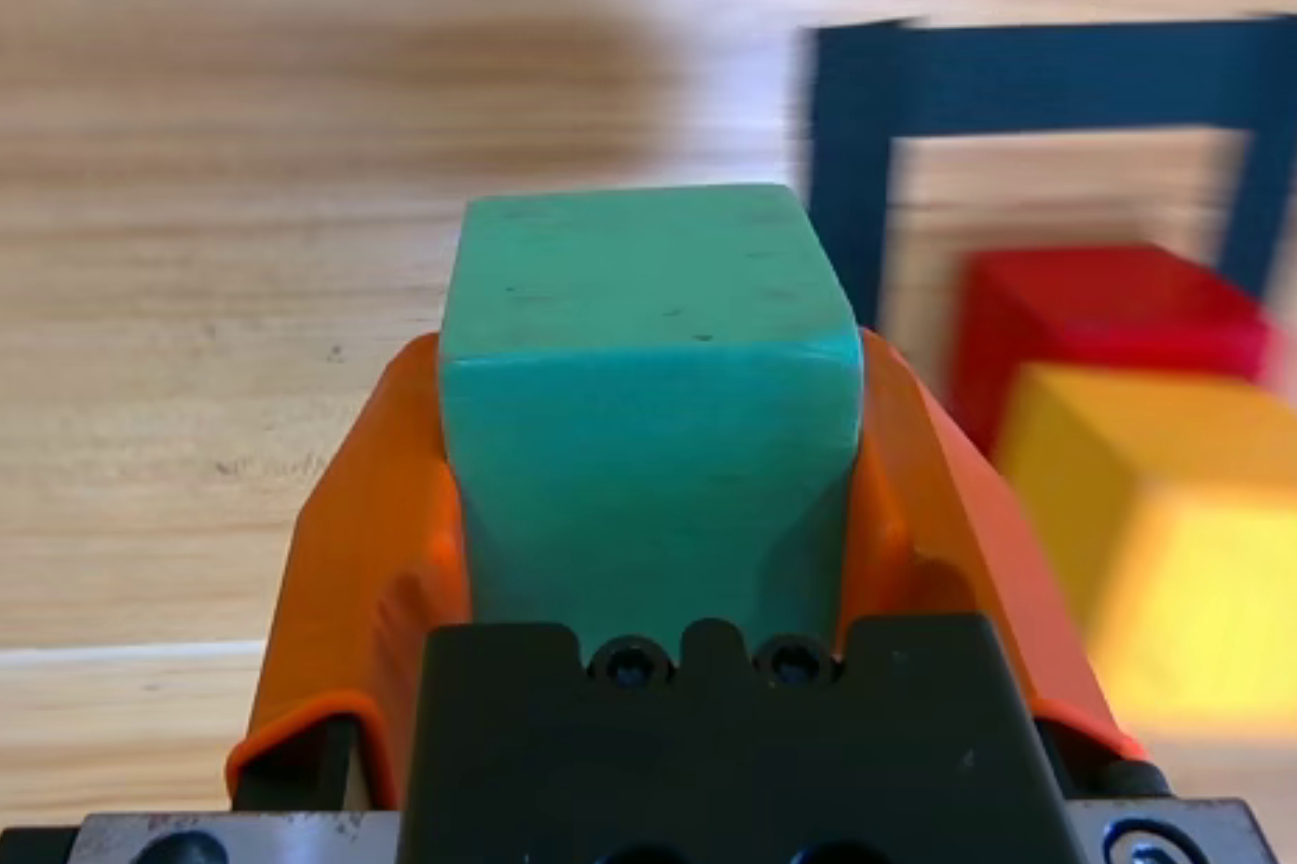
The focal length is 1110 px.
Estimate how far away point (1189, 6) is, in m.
0.196
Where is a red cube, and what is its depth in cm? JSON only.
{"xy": [1127, 308], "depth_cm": 18.5}
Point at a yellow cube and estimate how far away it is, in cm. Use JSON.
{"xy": [1239, 569], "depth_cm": 14.6}
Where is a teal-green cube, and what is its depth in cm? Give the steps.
Location: (649, 353)
Opposite edges: (445, 432), (858, 411)
Span in the image = √((858 - 445)² + (432 - 411)²) = 414 px
Actual span ≈ 3.9 cm
Distance = focal length · actual span / span in the image = 1110 · 3.9 / 414 = 10.5 cm
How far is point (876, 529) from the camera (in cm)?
10.2
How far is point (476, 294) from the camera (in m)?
0.111
